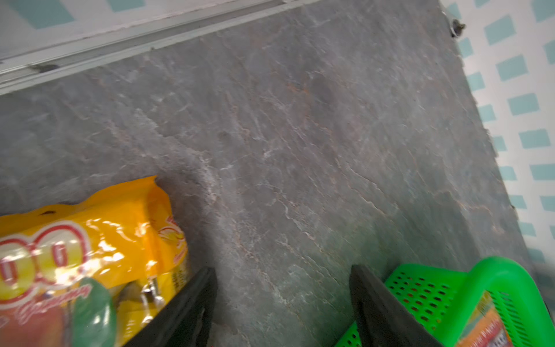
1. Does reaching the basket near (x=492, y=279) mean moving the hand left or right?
Right.
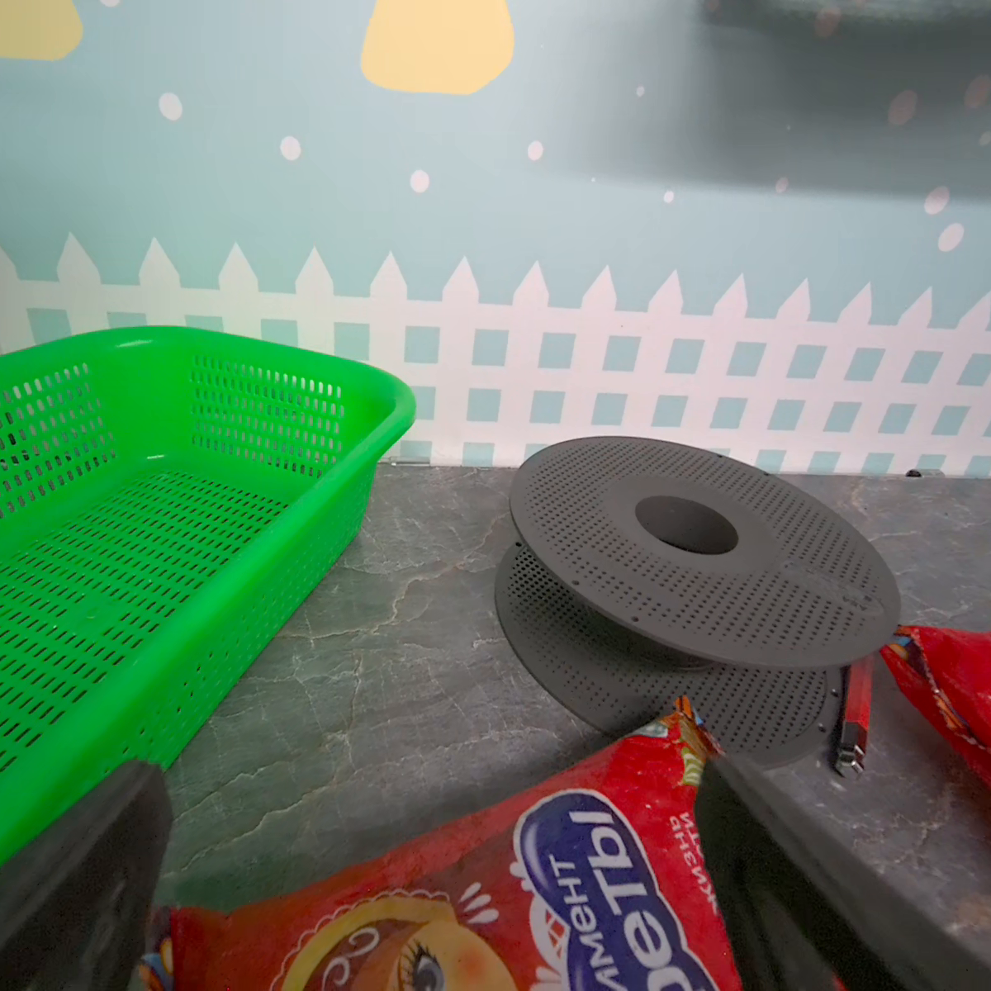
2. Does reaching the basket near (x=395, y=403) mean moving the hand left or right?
Left.
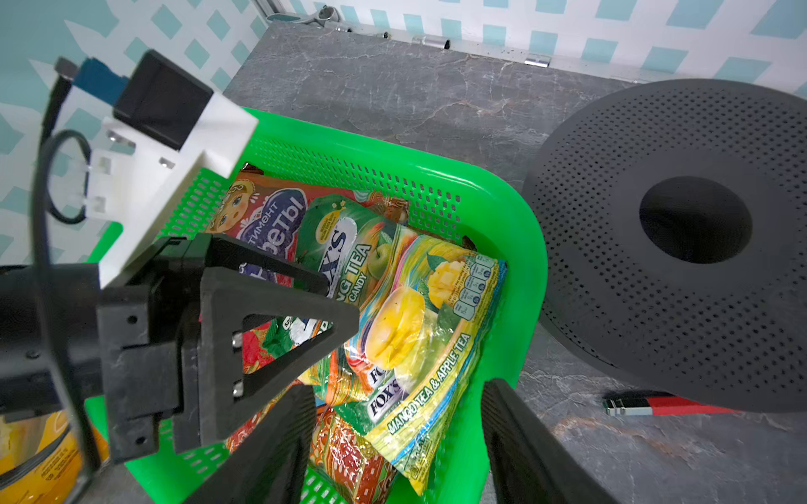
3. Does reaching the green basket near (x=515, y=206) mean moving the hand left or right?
Right.
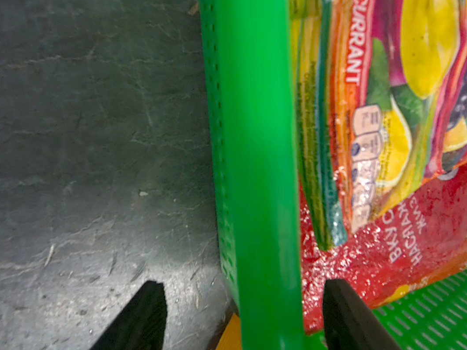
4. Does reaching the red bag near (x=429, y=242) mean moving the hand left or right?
Right.
